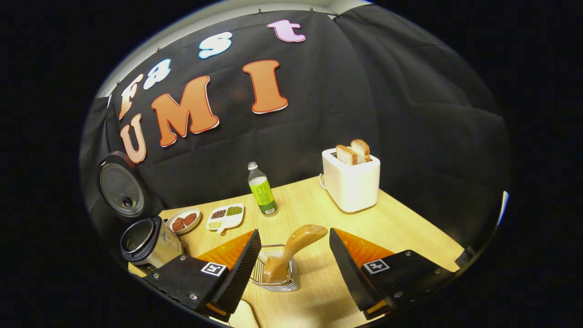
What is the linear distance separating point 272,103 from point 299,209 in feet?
1.64

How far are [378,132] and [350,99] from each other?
26.0cm

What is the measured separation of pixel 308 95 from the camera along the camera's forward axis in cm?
57.7

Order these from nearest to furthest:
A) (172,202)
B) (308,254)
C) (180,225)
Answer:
(308,254), (180,225), (172,202)

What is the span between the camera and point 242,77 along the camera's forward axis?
49.7 centimetres

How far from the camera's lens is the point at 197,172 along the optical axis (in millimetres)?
606

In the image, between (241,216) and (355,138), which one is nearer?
(241,216)

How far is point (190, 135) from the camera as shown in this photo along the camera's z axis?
53.9 centimetres

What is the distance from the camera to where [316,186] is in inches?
23.54

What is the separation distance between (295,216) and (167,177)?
0.72 m

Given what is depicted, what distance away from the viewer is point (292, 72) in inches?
20.66

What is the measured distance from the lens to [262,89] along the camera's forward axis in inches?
21.12

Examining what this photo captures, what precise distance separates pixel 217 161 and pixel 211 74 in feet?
1.58

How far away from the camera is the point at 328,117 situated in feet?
2.05

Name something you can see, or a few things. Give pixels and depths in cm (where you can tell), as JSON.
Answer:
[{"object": "chopstick holder", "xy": [294, 279]}, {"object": "wooden spoon", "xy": [294, 248]}, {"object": "table", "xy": [400, 228], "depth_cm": 25.8}]

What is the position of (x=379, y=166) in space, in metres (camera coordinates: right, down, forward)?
(0.222, -0.002, 0.323)

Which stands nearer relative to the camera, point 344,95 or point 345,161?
point 345,161

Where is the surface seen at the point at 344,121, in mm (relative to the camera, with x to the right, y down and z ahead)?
(250, -254, 640)
